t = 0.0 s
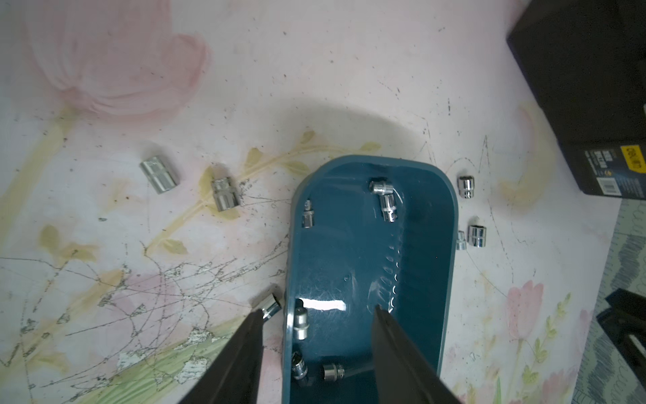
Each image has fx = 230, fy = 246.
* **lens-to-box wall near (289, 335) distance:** 172 mm
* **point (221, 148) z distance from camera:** 205 mm
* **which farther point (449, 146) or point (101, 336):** Point (449, 146)
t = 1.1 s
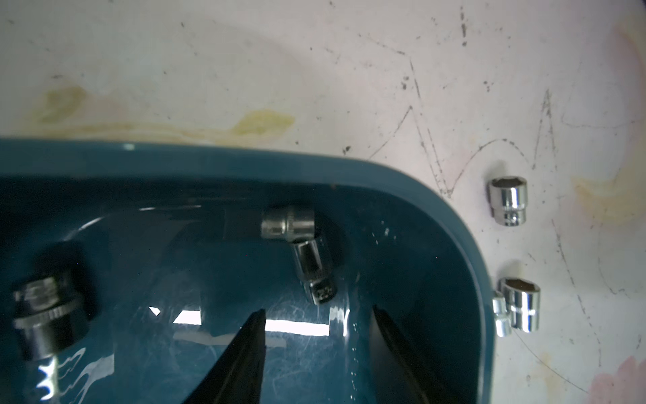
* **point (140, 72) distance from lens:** 93 mm
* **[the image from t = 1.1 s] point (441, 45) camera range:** 128 mm
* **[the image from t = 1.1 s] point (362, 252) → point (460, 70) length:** 116 mm
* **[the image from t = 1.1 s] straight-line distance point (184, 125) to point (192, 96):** 12 mm
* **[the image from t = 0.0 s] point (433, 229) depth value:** 241 mm
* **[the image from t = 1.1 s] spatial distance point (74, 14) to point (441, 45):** 168 mm
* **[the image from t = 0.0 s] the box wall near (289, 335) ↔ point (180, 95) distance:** 202 mm
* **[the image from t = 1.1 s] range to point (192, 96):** 98 mm
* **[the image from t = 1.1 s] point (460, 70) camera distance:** 134 mm
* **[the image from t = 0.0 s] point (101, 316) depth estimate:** 185 mm
